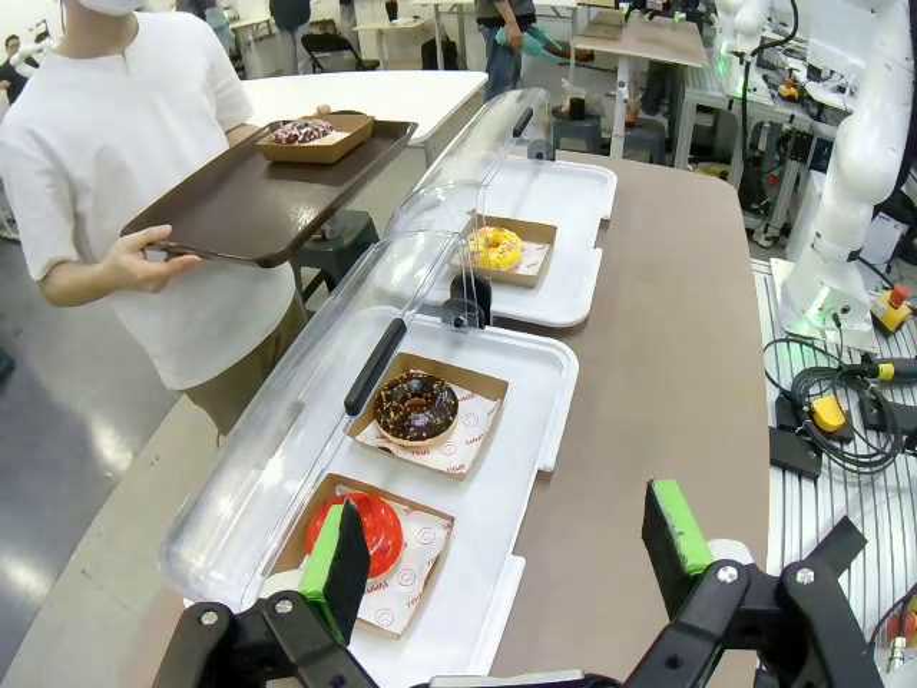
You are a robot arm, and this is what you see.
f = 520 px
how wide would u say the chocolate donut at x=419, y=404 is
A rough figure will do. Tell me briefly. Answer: Best guess: 9 cm.
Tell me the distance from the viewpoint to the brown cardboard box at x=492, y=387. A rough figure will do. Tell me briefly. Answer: Depth: 59 cm.
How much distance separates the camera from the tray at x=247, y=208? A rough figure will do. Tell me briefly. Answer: Maybe 61 cm.
